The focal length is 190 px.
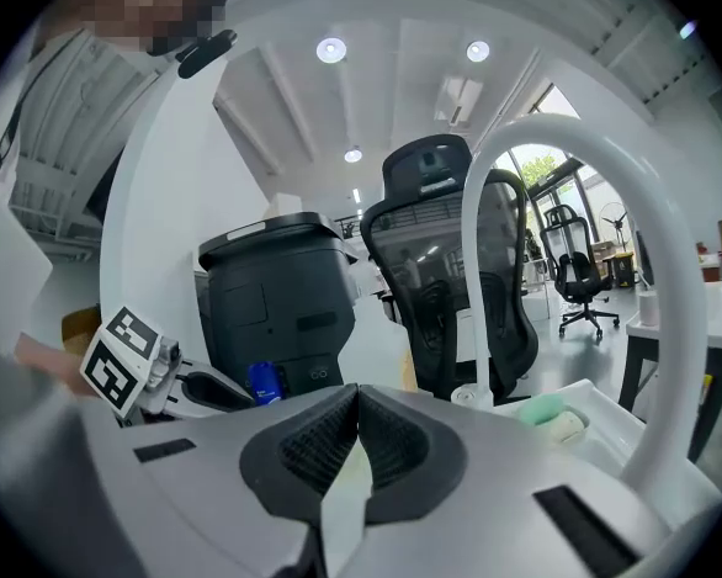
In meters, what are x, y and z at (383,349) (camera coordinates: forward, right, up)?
(0.184, 0.023, -0.061)

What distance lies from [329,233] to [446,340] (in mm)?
500

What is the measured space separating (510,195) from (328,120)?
596.1cm

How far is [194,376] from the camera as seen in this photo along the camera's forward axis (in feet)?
0.58

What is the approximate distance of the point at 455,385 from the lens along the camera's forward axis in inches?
19.79

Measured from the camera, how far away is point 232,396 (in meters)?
0.20

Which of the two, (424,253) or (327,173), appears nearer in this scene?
(424,253)

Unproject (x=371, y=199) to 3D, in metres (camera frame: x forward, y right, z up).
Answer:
(5.875, 0.355, 3.004)

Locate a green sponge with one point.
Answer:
[537, 409]

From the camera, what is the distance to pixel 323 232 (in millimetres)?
574

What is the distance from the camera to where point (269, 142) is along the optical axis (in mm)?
4391

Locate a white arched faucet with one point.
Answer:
[680,282]

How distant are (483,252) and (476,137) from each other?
6621mm

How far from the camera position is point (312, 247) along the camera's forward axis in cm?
56.5

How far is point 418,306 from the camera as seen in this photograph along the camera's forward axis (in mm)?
622

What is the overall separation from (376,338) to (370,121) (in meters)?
6.45

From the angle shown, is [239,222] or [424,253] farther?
[239,222]

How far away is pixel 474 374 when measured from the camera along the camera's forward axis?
488 millimetres

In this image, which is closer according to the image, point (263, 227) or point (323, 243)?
point (263, 227)
